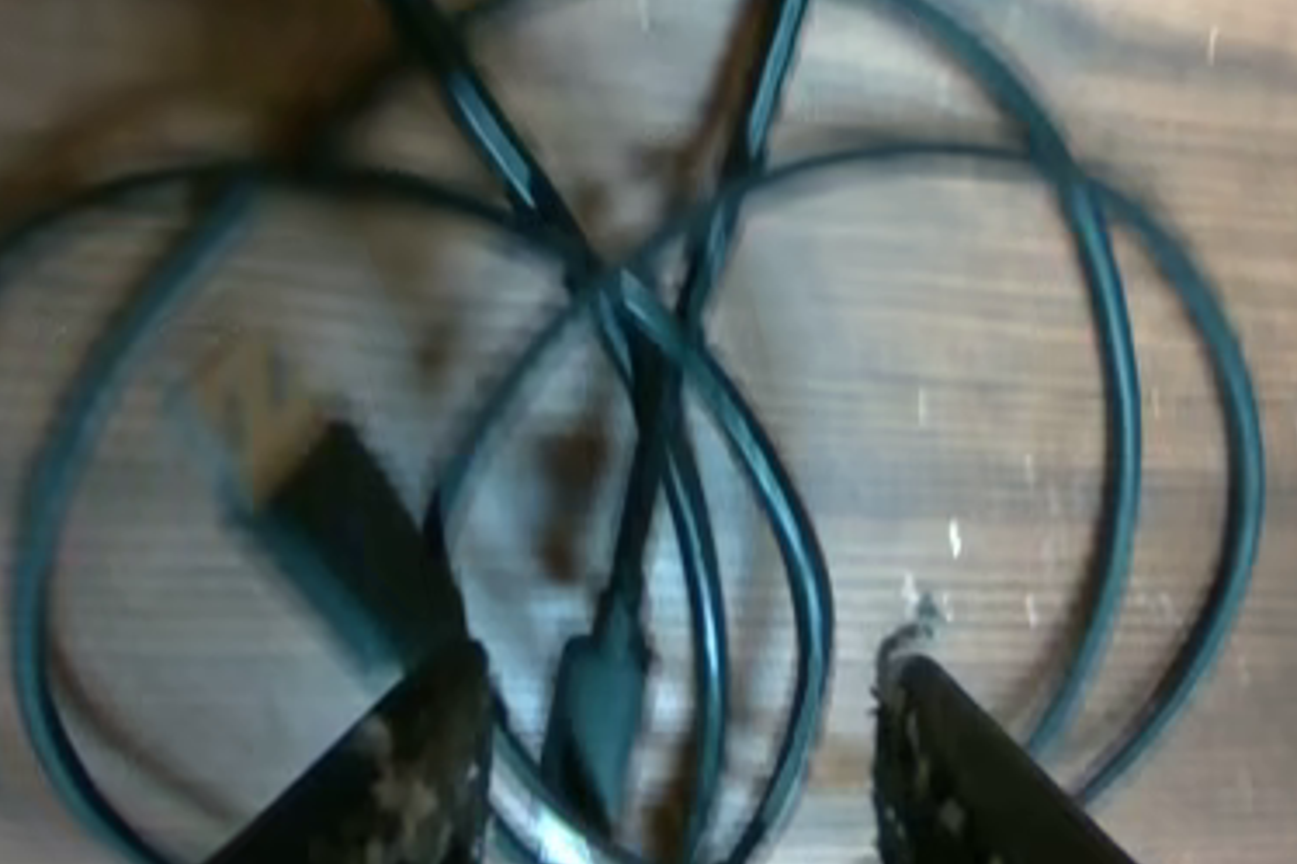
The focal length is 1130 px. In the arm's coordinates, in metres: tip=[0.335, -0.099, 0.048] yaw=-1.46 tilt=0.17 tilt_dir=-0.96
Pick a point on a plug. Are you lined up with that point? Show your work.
Plug: at (317, 508)
Where the gripper would land: (631, 406)
Gap right in the picture ≈ -0.042 m
Gap up in the picture ≈ -0.012 m
Picture right, in the arm's axes = (cos(yaw), sin(yaw)) = (cos(-1.46), sin(-1.46)) = (0.111, -0.994)
Picture up, in the arm's axes = (-sin(yaw), cos(yaw)) = (0.994, 0.111)
Move = gap right · picture right + gap up · picture up = -0.042 · (0.111, -0.994) + (-0.012) · (0.994, 0.111) = (-0.017, 0.040) m
Target = tip + move = (0.335, -0.099) + (-0.017, 0.040) = (0.318, -0.059) m
Length of the move = √((-0.017)² + 0.040²) = 0.043 m
Lined up (within 0.02 m)? 0.043 ≥ 0.02, so no
